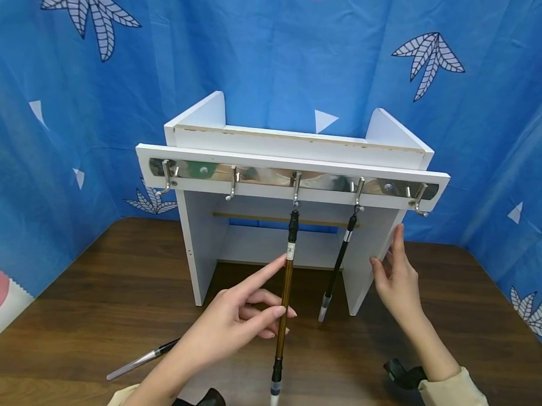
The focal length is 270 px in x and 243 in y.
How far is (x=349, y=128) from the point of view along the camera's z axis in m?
0.562

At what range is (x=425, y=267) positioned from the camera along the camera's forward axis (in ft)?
2.152

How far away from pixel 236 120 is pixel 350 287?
18.73 inches

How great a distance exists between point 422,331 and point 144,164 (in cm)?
44.2

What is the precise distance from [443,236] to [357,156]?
598 mm

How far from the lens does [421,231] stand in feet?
2.350

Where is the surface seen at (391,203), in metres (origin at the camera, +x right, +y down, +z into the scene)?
(0.171, 0.001, 0.366)

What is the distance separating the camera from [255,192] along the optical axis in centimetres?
35.9

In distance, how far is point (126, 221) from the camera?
76.3 cm

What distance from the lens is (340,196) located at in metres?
0.345

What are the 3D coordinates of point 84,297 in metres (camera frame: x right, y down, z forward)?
(-0.364, 0.207, 0.561)

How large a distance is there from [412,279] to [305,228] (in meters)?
0.380

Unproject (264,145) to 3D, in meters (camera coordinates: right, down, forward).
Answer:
(-0.008, -0.076, 0.316)

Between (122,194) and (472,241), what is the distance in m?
0.982

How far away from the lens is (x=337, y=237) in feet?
2.306

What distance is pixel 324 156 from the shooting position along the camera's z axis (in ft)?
1.034

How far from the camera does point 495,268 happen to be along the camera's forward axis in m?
0.625
